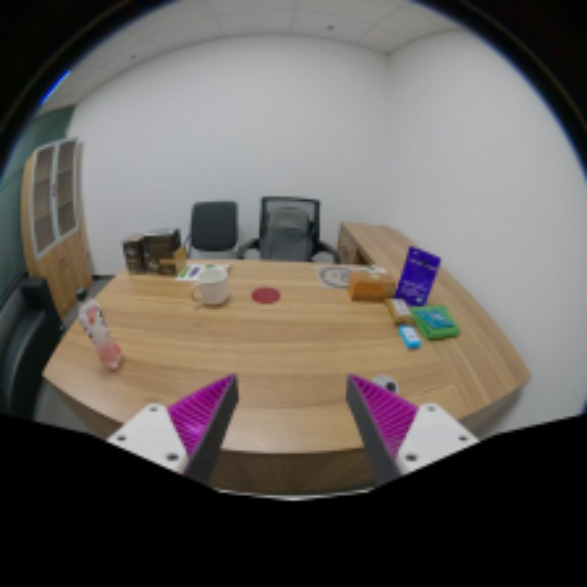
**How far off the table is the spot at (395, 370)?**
0 millimetres.

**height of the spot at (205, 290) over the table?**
64 millimetres.

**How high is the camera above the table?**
400 millimetres.

